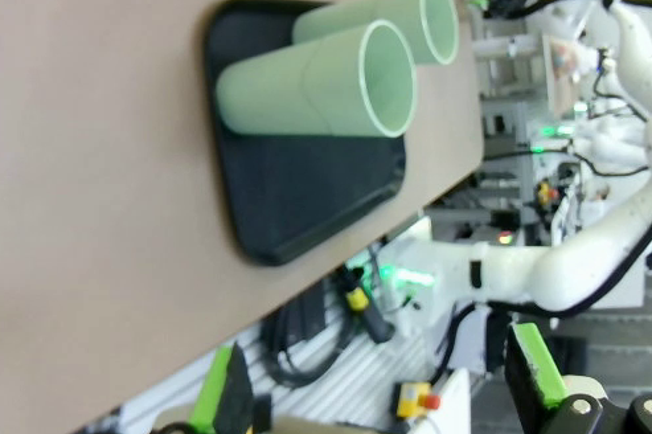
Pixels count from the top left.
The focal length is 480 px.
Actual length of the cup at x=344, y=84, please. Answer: 17cm
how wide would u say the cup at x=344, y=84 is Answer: 7cm
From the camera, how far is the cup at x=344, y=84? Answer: 33cm
